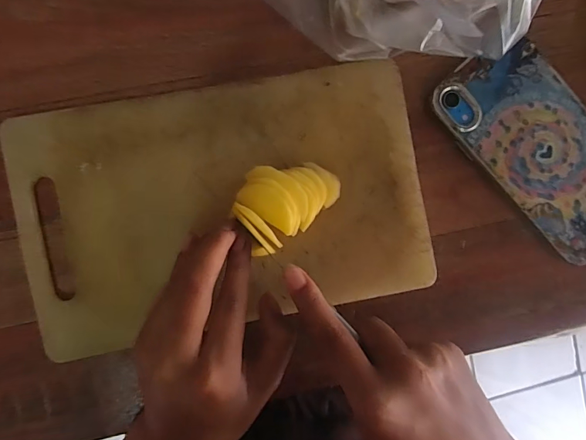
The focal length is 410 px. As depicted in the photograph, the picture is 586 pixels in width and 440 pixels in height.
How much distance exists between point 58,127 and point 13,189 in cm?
4.5

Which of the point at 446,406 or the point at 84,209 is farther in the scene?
the point at 84,209

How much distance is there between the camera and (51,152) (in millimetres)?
243

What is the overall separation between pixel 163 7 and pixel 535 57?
23.7 centimetres

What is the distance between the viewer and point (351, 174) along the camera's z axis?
253 mm

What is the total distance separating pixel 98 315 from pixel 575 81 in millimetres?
351

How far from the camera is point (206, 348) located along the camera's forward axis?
0.197 m

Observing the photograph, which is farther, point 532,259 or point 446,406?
point 532,259

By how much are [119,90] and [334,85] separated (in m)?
0.131

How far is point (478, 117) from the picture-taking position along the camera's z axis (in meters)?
0.259

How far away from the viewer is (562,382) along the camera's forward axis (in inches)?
46.82

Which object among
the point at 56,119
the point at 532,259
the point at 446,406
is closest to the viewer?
the point at 446,406

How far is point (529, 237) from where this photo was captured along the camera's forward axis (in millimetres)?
269

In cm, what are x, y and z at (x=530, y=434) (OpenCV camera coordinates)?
(76.8, 69.3, 129.2)

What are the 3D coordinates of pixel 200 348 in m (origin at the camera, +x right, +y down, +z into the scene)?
(-0.045, 0.063, 0.198)

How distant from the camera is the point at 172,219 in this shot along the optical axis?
246 millimetres

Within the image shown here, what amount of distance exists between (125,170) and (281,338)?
136 millimetres

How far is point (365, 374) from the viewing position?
0.190 metres

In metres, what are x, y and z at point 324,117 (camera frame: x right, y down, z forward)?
(0.020, -0.064, 0.254)

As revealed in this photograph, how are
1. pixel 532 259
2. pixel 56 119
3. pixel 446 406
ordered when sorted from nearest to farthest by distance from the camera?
pixel 446 406 < pixel 56 119 < pixel 532 259

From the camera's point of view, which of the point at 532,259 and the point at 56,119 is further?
the point at 532,259

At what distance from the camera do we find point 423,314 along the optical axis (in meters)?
0.269

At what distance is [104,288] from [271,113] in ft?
0.482
